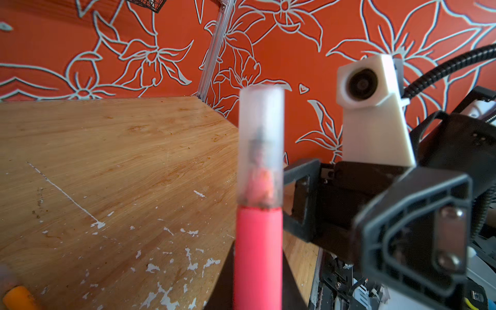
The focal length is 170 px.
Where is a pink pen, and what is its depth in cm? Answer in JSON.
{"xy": [259, 216], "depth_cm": 5.2}
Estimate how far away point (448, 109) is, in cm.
51.4
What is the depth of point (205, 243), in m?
0.320
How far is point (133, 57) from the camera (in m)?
0.556
